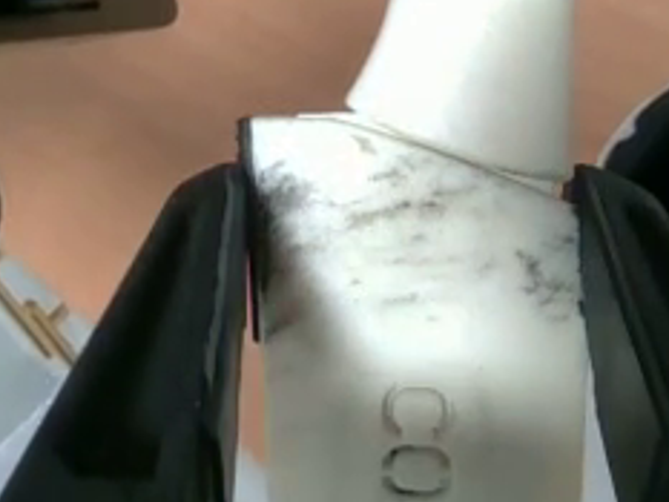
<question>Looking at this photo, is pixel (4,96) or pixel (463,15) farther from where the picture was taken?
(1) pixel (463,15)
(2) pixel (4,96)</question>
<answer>(2)</answer>
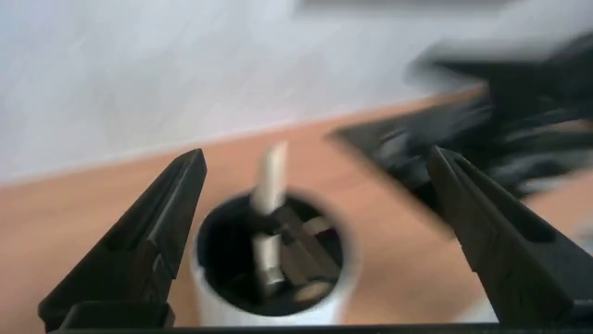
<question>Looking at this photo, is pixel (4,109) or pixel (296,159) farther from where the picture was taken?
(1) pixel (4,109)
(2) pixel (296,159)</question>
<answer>(2)</answer>
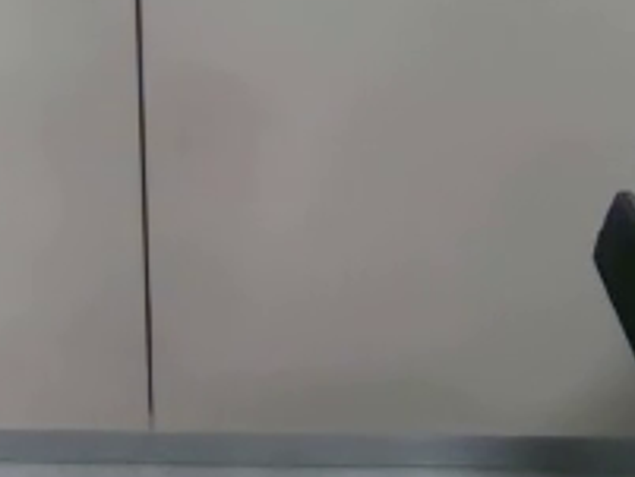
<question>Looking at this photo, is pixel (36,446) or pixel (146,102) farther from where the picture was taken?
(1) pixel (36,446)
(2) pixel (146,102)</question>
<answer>(1)</answer>
